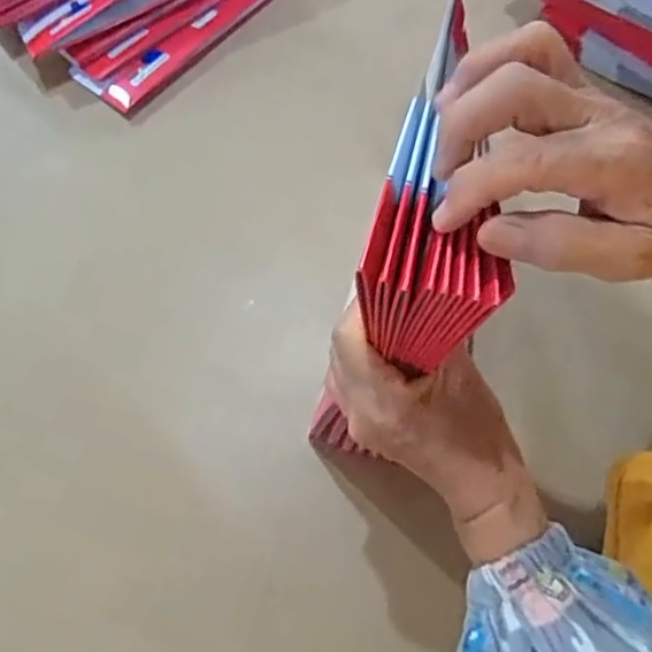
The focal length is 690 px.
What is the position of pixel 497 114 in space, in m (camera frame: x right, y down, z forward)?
(0.064, -0.079, 0.248)

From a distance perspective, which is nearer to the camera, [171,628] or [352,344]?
[352,344]

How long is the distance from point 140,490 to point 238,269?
221 mm

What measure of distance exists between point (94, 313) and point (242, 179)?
19.7 cm

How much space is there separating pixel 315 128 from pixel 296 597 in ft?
1.439

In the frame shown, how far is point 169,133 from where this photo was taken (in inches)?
27.61

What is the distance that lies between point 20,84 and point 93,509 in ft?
1.544

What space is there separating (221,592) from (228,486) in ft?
0.283

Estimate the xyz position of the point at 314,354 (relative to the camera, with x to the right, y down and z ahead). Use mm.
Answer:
(-12, 25, 686)

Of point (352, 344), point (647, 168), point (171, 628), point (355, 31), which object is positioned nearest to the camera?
point (647, 168)

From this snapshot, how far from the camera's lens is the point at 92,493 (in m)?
0.625

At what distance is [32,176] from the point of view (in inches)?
28.74

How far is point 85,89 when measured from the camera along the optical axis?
0.724 m

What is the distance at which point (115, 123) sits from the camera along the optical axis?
72.0cm

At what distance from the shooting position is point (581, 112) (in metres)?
0.249

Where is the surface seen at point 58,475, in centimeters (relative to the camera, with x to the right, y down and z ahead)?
(-23.5, 12.7, 62.4)

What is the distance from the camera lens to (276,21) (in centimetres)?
73.3

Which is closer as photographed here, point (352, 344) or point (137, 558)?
point (352, 344)

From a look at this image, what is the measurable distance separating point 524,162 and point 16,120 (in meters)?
0.675

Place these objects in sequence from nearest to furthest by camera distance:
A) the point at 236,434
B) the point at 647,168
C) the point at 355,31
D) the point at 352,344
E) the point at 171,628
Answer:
the point at 647,168 → the point at 352,344 → the point at 171,628 → the point at 236,434 → the point at 355,31

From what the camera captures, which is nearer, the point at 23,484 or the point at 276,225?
the point at 23,484

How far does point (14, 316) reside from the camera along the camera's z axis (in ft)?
2.238

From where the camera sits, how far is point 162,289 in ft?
2.263
